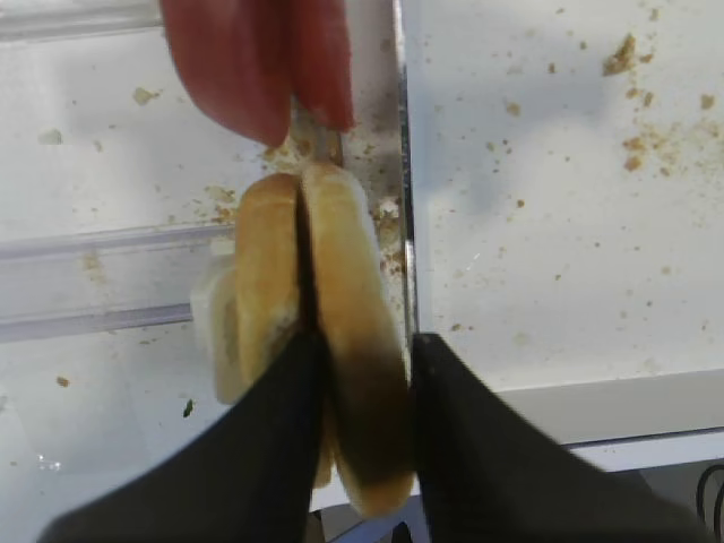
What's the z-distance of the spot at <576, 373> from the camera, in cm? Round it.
around 23 cm

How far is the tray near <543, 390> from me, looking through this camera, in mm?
around 226 mm

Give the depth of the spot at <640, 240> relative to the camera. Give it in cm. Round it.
around 21 cm

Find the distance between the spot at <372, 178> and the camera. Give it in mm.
around 195 mm

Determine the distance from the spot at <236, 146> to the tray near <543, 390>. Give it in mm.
around 153 mm

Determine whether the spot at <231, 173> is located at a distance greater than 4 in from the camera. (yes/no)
yes

